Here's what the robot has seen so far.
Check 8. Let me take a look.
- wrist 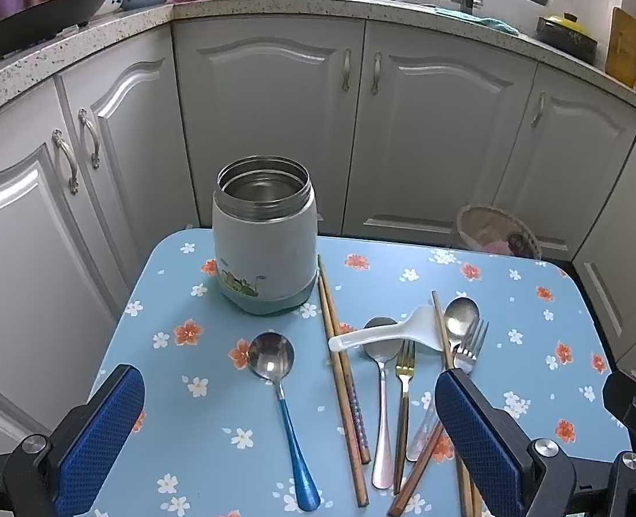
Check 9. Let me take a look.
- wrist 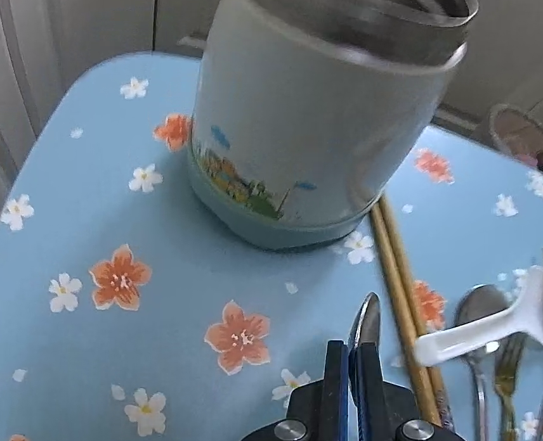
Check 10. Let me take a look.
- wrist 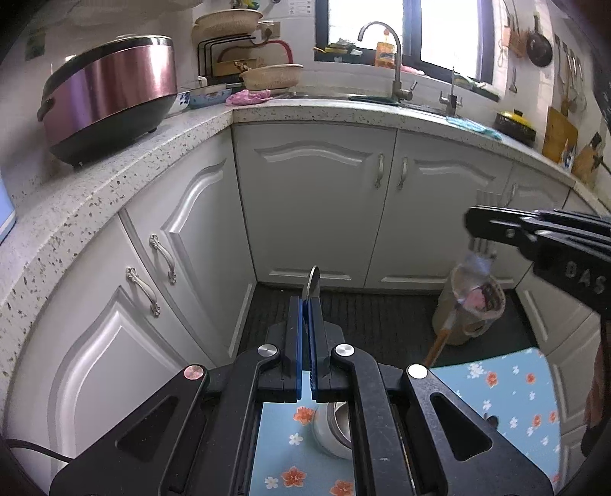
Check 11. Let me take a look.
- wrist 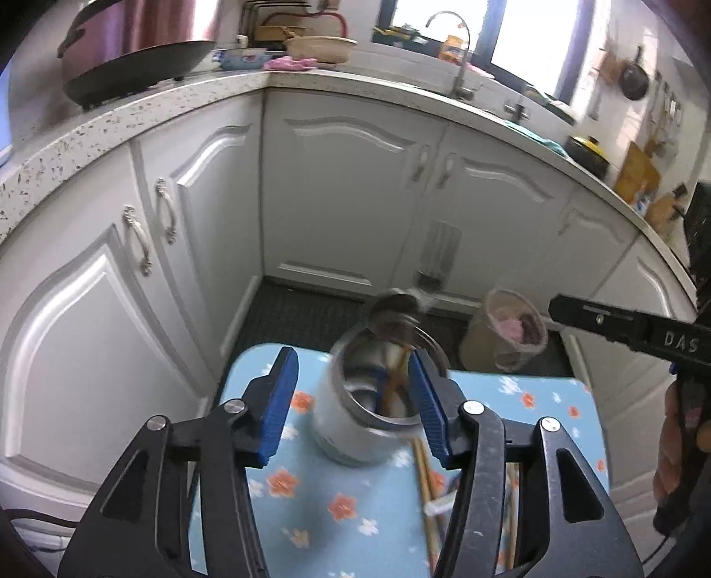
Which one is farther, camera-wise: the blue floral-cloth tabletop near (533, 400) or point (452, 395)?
The blue floral-cloth tabletop near (533, 400) is further away.
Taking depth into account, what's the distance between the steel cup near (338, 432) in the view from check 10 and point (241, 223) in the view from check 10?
They're about 70.1 centimetres apart.
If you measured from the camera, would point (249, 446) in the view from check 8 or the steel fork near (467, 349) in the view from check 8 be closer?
Looks like point (249, 446) in the view from check 8.
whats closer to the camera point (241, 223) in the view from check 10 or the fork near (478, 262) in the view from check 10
Pretty sure it's the fork near (478, 262) in the view from check 10.
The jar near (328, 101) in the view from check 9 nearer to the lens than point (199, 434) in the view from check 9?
yes
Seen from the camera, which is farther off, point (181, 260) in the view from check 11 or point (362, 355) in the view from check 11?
Point (181, 260) in the view from check 11 is further away.
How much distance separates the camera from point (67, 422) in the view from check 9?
Depth: 13.8 centimetres.
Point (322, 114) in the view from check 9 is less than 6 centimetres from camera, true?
no
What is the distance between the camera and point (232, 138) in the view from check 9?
About 14.3 centimetres.
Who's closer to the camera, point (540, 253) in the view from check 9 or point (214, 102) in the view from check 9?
I'd say point (214, 102) in the view from check 9.
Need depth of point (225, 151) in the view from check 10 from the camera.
56.4 centimetres, roughly.
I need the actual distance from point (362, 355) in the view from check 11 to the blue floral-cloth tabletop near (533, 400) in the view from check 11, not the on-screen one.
approx 31.0 centimetres
